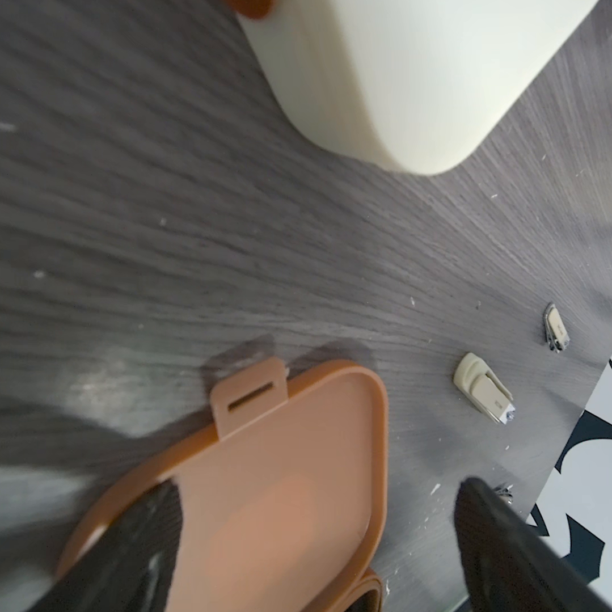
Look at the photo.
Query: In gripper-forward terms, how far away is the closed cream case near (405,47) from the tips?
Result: 0.8cm.
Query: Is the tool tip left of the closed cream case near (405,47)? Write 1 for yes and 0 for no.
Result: 1
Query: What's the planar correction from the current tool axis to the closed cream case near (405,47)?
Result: 1.5cm to the right / 9.3cm up.
